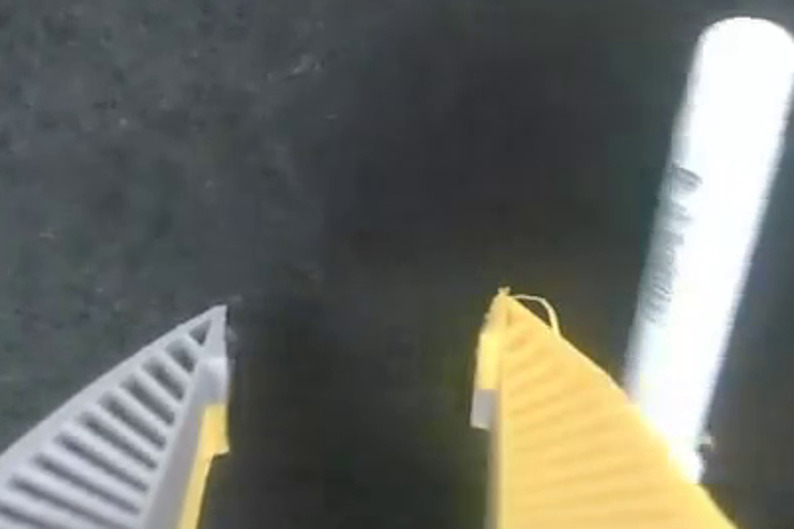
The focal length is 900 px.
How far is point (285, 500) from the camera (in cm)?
17.2
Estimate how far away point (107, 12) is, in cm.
12.9
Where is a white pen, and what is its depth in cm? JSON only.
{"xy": [721, 220], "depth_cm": 13.8}
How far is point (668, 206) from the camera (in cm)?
14.1
